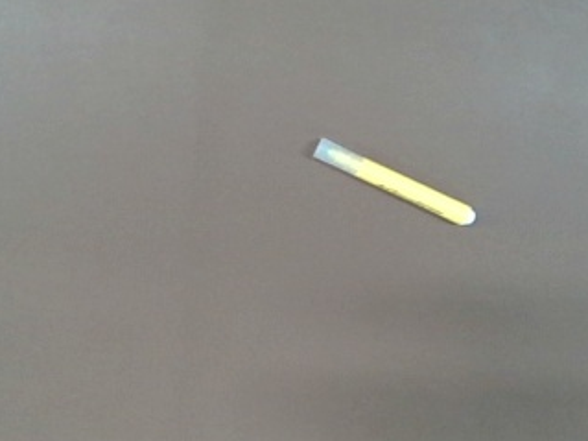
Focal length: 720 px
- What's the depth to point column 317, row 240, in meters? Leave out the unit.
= 0.559
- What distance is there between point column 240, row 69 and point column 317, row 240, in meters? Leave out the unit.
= 0.143
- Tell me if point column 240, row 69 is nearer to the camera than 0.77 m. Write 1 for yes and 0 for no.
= 1
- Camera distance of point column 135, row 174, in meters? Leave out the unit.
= 0.538
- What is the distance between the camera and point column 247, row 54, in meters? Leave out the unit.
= 0.534
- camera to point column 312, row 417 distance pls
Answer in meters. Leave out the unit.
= 0.581
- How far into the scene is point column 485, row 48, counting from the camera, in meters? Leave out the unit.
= 0.551
